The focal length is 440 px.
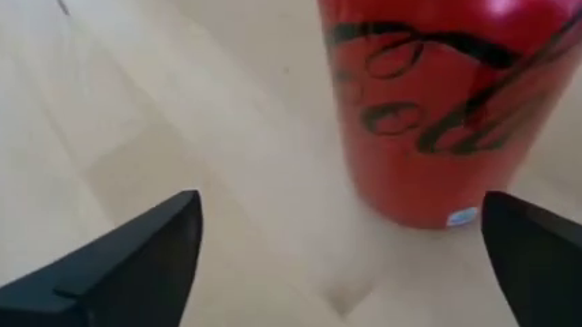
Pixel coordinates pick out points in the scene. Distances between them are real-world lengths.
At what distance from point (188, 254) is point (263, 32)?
182 mm

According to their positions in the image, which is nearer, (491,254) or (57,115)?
(491,254)

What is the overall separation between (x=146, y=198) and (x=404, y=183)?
0.126 m

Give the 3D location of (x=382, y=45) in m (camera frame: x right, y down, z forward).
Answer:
(0.021, -0.027, 0.098)

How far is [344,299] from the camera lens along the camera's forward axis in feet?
0.568

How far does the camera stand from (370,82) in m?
0.111

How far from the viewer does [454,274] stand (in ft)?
0.551

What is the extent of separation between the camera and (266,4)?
26.2cm

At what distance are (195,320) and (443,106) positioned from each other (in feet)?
0.430

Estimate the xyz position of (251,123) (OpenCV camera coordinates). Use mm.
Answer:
(-19, -20, 222)

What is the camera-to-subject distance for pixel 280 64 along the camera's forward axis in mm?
236

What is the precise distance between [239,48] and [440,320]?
172mm

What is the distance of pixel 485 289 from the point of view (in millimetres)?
163

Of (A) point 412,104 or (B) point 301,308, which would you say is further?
(B) point 301,308

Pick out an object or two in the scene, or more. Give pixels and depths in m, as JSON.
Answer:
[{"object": "can", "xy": [468, 48], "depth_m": 0.091}]

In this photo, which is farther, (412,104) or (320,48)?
(320,48)

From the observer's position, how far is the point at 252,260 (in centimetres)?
18.8

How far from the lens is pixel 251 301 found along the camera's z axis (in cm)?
18.0
